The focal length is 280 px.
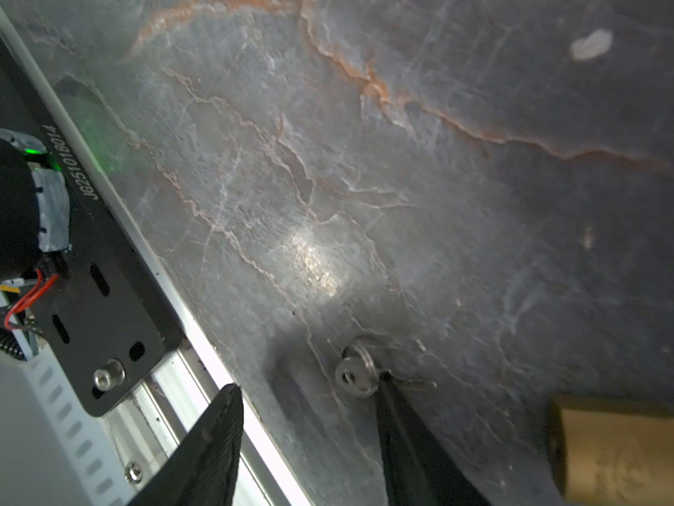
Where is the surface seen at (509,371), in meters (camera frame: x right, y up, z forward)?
(0.051, -0.033, 0.091)

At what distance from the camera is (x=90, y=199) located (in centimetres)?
12.0

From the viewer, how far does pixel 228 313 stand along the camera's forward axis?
11.4 centimetres

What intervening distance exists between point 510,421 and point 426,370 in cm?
2.6

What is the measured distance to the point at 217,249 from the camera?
112 millimetres

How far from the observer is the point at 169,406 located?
13.0 centimetres

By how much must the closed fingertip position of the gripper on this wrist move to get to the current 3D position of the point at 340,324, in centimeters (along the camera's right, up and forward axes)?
(1.1, 2.3, 0.7)

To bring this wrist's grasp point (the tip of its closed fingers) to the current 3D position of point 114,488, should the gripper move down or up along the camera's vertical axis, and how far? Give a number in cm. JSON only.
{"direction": "down", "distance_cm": 7.0}

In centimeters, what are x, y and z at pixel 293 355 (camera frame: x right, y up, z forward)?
(-1.7, -3.7, 10.9)

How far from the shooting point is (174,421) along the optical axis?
0.131 meters

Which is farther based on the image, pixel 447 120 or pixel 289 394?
pixel 289 394

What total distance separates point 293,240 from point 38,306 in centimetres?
14.3

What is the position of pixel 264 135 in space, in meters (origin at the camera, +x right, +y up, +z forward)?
(-0.027, 0.041, 0.101)

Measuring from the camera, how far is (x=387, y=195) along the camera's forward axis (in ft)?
0.307

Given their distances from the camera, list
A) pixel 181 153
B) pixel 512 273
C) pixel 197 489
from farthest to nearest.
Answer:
1. pixel 181 153
2. pixel 512 273
3. pixel 197 489

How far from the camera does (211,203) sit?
11.0 cm

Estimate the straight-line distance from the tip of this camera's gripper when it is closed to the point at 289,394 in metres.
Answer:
0.019

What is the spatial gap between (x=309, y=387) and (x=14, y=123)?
0.183 m

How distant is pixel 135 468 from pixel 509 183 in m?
0.194

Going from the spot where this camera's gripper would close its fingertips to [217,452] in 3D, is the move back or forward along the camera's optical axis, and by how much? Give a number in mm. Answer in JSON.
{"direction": "back", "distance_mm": 18}

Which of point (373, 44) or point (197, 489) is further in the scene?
point (373, 44)

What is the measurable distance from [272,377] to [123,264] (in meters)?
0.080

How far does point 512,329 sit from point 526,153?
47mm

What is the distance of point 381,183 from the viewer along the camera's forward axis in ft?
0.307

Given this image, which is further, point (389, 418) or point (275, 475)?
point (275, 475)

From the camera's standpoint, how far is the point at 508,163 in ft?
0.277

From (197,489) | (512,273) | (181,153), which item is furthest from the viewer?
(181,153)
